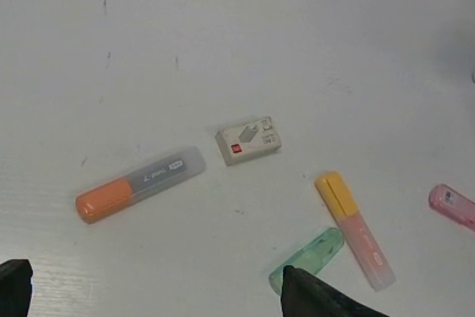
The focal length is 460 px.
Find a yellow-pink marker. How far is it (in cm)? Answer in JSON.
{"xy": [355, 229], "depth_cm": 42.4}
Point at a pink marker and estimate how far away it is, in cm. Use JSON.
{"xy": [466, 210], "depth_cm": 45.9}
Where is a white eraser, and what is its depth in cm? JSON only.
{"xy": [249, 139], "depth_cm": 41.8}
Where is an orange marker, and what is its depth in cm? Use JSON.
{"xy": [138, 183], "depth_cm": 38.7}
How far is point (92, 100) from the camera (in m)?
0.409
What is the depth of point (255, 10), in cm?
47.3
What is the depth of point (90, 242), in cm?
37.9
